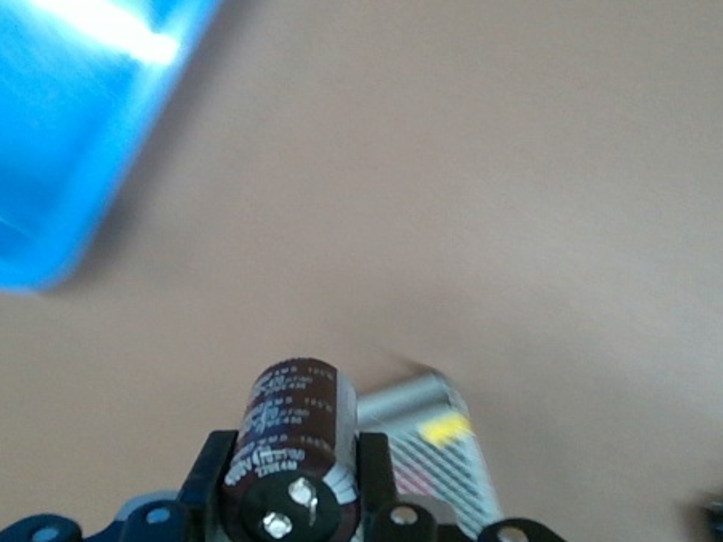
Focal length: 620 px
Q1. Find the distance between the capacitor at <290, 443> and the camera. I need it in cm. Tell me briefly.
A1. That's 13.9 cm.

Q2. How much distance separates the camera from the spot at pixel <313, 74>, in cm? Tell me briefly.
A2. Approximately 32.3 cm.

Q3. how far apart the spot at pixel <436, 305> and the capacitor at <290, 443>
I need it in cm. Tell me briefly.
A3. About 22.0 cm.

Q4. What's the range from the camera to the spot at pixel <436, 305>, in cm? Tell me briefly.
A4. 35.0 cm from the camera.

